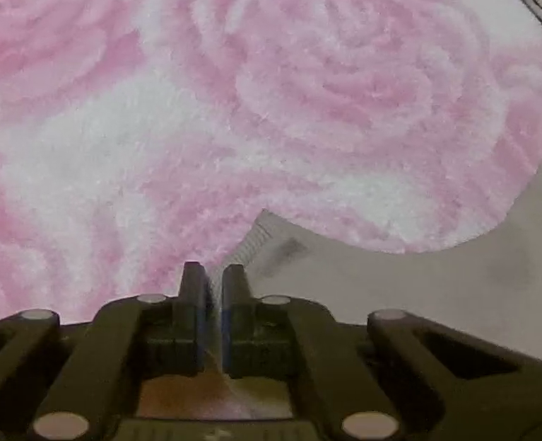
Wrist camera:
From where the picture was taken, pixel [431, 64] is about 8.0 inches away.
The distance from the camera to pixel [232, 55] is 7.8 inches.
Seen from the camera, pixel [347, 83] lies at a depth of 7.8 inches.
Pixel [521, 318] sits 6.7 inches from the camera.
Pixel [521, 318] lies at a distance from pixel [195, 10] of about 6.9 inches.
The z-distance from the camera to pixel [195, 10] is 8.0 inches.
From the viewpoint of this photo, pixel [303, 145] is 7.4 inches away.
